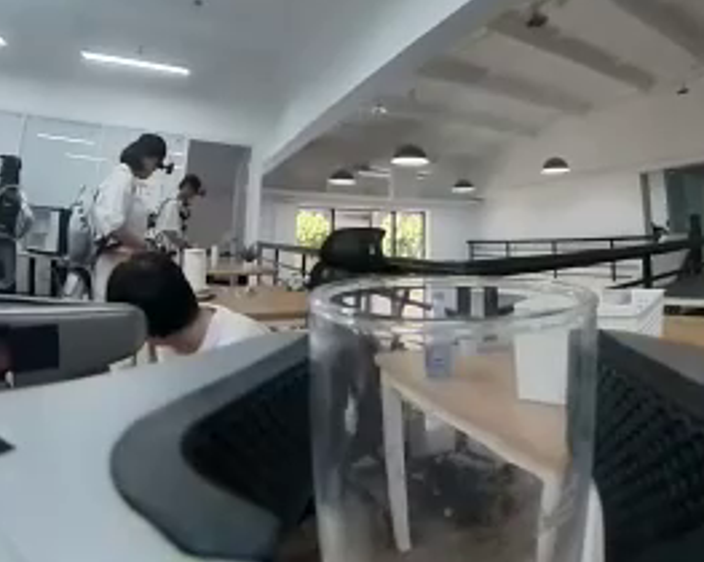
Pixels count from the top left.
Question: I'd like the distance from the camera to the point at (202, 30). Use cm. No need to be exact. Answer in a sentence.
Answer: The z-distance from the camera to the point at (202, 30) is 470 centimetres.

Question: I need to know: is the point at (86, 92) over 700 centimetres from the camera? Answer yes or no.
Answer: no

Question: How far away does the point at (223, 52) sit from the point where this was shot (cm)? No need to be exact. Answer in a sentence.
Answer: Seen from the camera, the point at (223, 52) lies at a depth of 525 centimetres.

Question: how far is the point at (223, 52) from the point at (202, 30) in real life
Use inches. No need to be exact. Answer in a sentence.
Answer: The direct distance between the point at (202, 30) and the point at (223, 52) works out to 22 inches.

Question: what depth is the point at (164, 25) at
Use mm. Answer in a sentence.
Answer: The range from the camera to the point at (164, 25) is 4553 millimetres.

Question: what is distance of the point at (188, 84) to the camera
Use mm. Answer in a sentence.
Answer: From the lens, the point at (188, 84) is about 5270 millimetres away.

